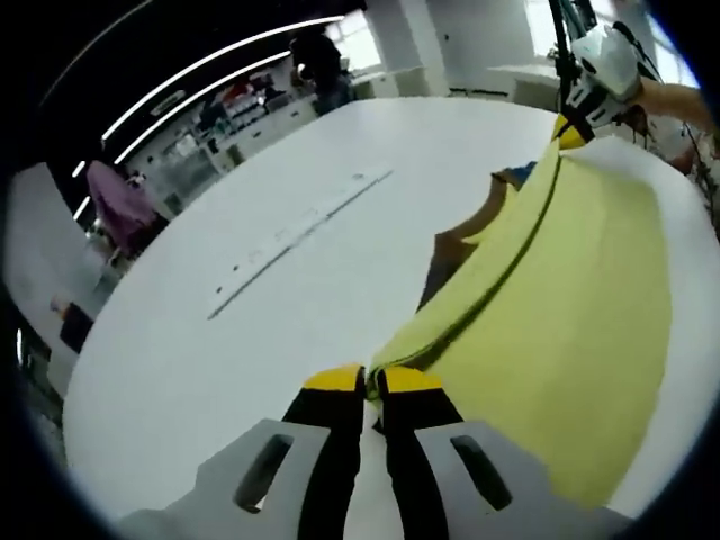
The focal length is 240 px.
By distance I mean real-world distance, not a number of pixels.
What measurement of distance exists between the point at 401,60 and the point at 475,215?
4342mm

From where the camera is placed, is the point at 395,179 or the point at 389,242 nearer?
the point at 389,242

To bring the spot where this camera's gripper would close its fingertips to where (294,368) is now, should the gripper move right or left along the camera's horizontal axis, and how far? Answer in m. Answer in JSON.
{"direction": "left", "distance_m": 0.053}

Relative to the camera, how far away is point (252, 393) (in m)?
0.149

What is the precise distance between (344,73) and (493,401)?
2.409 metres

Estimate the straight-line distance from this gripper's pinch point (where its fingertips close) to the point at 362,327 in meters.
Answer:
0.041

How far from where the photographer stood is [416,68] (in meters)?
2.577

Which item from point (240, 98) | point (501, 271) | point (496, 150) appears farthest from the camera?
point (240, 98)

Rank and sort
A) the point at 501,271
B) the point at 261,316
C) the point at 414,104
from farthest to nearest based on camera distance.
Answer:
the point at 414,104 > the point at 261,316 > the point at 501,271

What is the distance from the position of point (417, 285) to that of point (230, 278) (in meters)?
0.215

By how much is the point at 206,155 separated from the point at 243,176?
1.480 metres

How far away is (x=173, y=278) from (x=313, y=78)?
2.183 meters

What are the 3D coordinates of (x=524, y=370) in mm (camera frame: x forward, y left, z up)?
(105, -87, -60)

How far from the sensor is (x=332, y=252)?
0.228 meters

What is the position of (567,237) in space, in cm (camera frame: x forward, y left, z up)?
(14.7, -16.3, 2.2)

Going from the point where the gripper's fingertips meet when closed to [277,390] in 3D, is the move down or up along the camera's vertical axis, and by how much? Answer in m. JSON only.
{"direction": "down", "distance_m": 0.041}

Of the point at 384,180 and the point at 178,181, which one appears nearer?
the point at 384,180

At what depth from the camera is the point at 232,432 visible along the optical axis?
0.417 ft

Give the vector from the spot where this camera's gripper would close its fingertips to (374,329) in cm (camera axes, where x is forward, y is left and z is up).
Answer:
(3.8, -0.5, 0.6)

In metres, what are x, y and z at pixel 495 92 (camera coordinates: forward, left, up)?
(3.063, -2.287, 3.135)

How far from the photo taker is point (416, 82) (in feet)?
9.332

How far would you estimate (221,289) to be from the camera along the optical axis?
24.2 centimetres

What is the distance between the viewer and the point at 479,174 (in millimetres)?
249

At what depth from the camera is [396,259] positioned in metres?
0.199

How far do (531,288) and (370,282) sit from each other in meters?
0.122

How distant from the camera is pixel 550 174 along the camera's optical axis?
201 millimetres

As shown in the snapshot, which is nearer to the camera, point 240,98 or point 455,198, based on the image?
point 455,198
